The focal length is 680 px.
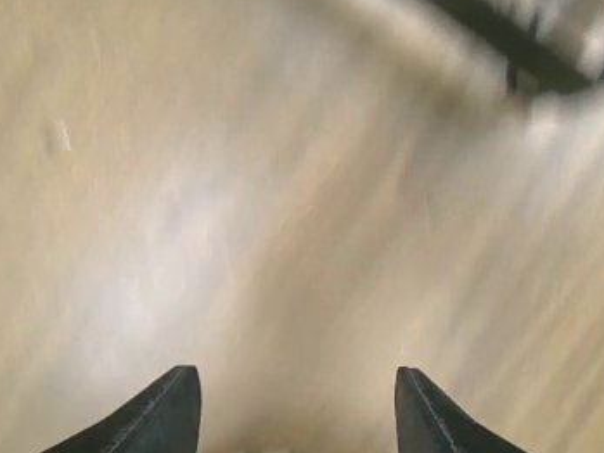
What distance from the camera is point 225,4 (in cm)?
27.1

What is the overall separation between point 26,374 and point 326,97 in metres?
0.165

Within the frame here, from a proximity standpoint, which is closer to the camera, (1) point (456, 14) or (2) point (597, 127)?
(1) point (456, 14)

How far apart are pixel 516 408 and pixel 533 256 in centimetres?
6.5

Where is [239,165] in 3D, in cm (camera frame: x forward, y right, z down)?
(27.4, -2.5, -2.4)

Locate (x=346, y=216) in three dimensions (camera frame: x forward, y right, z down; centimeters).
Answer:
(27.6, 1.8, -0.3)

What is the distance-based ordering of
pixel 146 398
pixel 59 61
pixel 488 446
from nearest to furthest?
pixel 488 446
pixel 146 398
pixel 59 61

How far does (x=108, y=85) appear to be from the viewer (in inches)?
10.70

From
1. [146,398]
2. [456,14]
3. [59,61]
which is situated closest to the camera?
[146,398]

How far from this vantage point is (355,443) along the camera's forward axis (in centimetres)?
27.9

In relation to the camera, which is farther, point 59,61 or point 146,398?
point 59,61

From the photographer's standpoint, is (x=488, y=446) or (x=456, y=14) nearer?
(x=488, y=446)

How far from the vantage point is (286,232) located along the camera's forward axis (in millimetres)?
275

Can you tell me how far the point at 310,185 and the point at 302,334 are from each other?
0.199 feet

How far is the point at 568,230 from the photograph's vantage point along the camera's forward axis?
27.7cm

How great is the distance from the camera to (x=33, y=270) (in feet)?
0.900

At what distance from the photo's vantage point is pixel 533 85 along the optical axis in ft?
0.805

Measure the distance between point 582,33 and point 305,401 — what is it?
18.6cm

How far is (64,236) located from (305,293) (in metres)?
0.099

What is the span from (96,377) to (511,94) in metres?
0.204

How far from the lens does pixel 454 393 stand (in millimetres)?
279

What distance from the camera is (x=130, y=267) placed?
0.275m

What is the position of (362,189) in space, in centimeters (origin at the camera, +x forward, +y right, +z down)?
(27.5, 2.4, -1.4)
